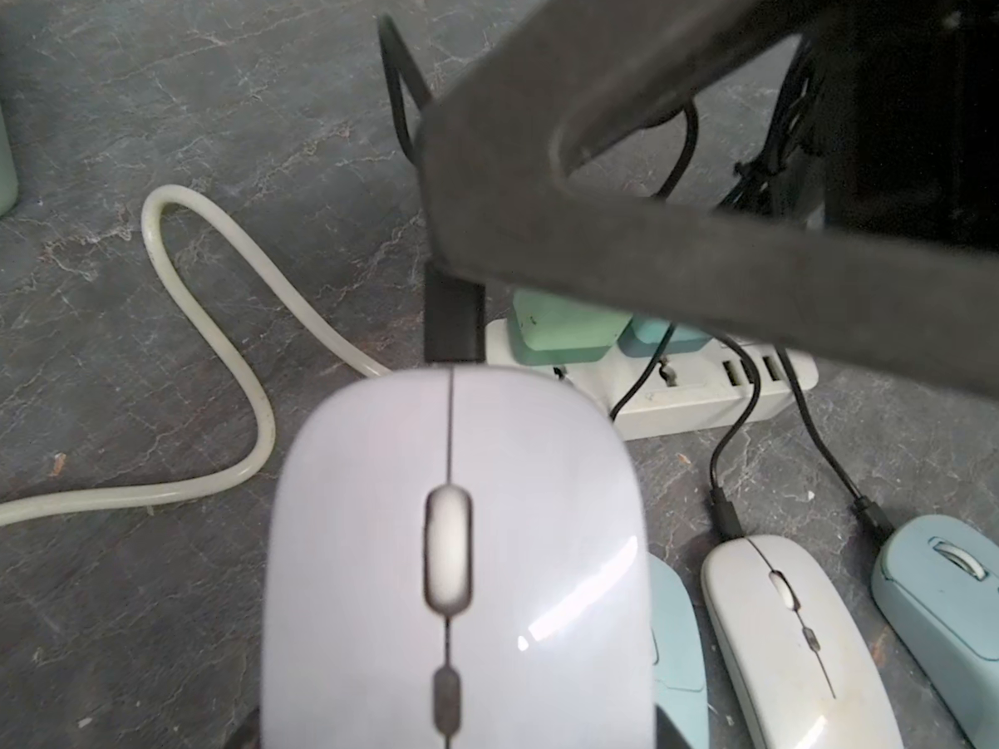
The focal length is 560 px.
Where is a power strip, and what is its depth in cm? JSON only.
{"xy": [692, 396], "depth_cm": 24.2}
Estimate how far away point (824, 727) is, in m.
0.201
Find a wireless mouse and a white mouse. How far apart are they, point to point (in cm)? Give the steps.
Wireless mouse: at (997, 645), depth ≈ 21.7 cm
White mouse: at (809, 687), depth ≈ 20.5 cm
Gap across the image ≈ 8.2 cm
Depth gap = 21.7 - 20.5 = 1.2 cm
Total distance = √(gap across the image² + depth gap²) = √(8.2² + 1.2²) = 8.3 cm
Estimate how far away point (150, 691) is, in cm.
19.1
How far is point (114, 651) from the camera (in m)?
0.193
